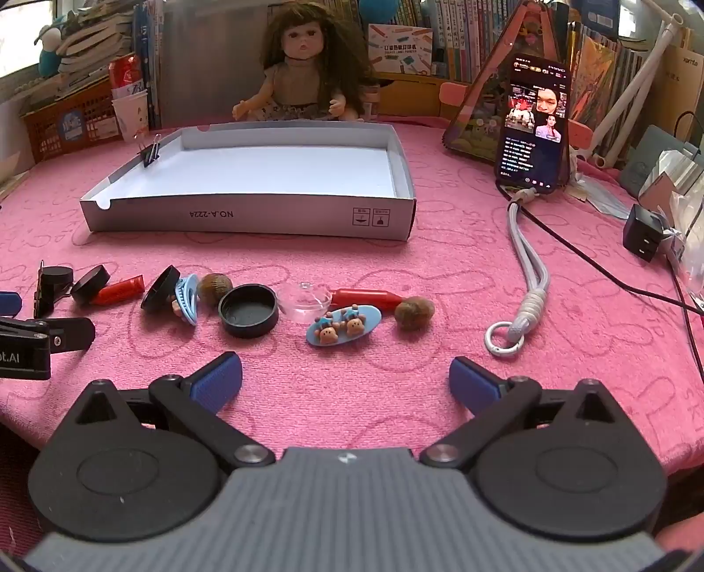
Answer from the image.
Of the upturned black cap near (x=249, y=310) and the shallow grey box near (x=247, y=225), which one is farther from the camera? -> The shallow grey box.
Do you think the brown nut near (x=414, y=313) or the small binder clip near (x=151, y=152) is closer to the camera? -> The brown nut.
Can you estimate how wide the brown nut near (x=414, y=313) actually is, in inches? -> 0.9 inches.
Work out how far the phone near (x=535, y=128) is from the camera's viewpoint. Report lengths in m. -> 0.307 meters.
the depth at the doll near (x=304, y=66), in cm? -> 43.6 centimeters.
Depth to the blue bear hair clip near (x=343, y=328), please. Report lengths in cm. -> 16.7 centimeters.
